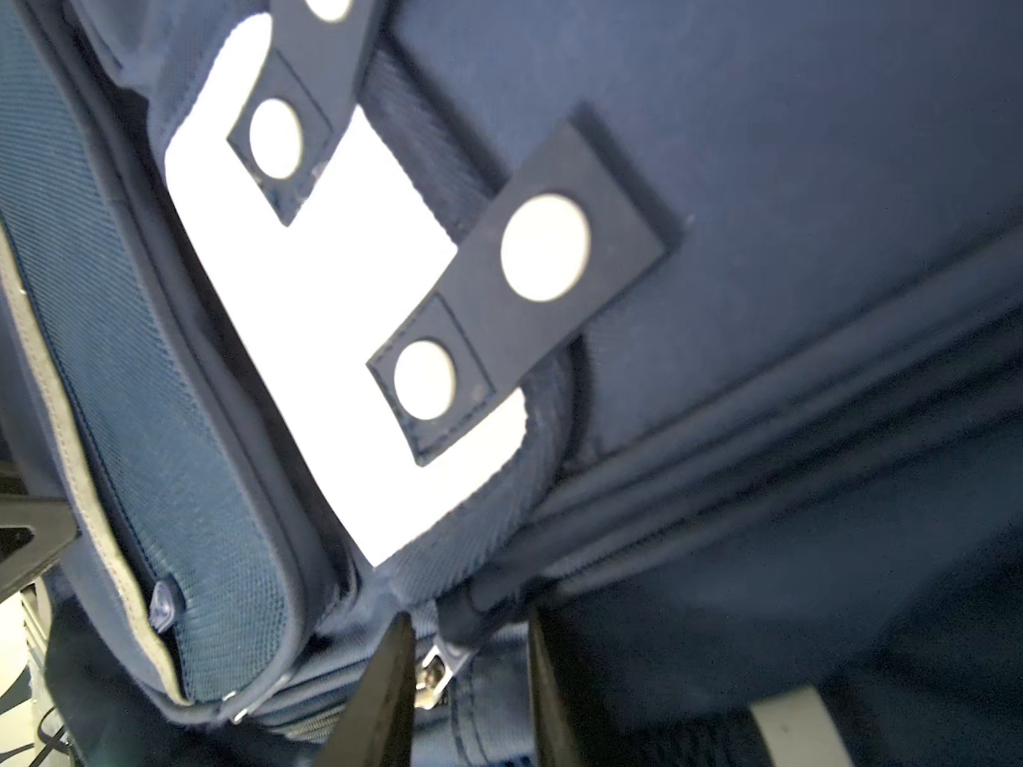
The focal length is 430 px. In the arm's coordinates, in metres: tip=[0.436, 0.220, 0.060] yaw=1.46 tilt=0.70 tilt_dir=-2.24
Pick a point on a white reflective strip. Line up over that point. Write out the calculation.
White reflective strip: at (73, 464)
Spot straight below the gripper: (473, 630)
Offset right in the image ≈ -0.172 m
Offset up in the image ≈ 0.013 m
Image right, in the arm's axes = (cos(yaw), sin(yaw)) = (cos(1.46), sin(1.46)) = (0.111, 0.994)
Image up, in the arm's axes = (-sin(yaw), cos(yaw)) = (-0.994, 0.111)
Move = offset right × image right + offset up × image up = -0.172 × (0.111, 0.994) + 0.013 × (-0.994, 0.111) = (-0.032, -0.170) m
Target = tip + move = (0.436, 0.220) + (-0.032, -0.170) = (0.404, 0.050) m
Distance to move = √((-0.032)² + (-0.170)²) = 0.173 m
Lined up before moving (within 0.02 m)? 0.173 ≥ 0.02, so no
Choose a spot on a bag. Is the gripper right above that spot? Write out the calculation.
Bag: at (610, 315)
Spot straight below the gripper: (473, 630)
Offset right in the image ≈ 0.030 m
Offset up in the image ≈ 0.064 m
Image right, in the arm's axes = (cos(yaw), sin(yaw)) = (cos(1.46), sin(1.46)) = (0.111, 0.994)
Image up, in the arm's axes = (-sin(yaw), cos(yaw)) = (-0.994, 0.111)
Move = offset right × image right + offset up × image up = 0.030 × (0.111, 0.994) + 0.064 × (-0.994, 0.111) = (-0.060, 0.037) m
Target = tip + move = (0.436, 0.220) + (-0.060, 0.037) = (0.376, 0.257) m
Distance to move = √((-0.060)² + 0.037²) = 0.070 m
Lined up (within 0.02 m)? 0.070 ≥ 0.02, so no
